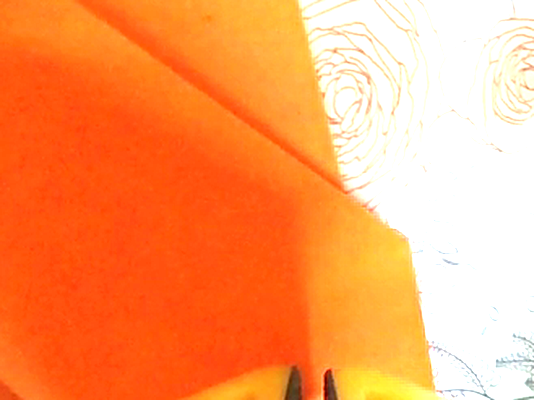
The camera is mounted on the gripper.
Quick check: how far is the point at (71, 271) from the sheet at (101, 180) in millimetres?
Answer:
Roughly 11 mm
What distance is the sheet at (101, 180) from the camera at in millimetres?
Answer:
Roughly 73 mm
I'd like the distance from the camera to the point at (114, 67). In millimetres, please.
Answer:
Roughly 72 mm
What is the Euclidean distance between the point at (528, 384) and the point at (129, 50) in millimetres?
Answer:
Roughly 115 mm
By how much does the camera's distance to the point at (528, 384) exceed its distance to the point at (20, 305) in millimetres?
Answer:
Roughly 68 mm
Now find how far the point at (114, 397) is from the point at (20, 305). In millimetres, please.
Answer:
Roughly 17 mm
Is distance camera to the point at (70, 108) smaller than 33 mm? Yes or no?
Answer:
No
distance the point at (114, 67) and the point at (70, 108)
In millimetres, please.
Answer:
Roughly 7 mm
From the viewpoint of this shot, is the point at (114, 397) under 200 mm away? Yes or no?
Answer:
Yes
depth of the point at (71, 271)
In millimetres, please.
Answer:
Roughly 73 mm
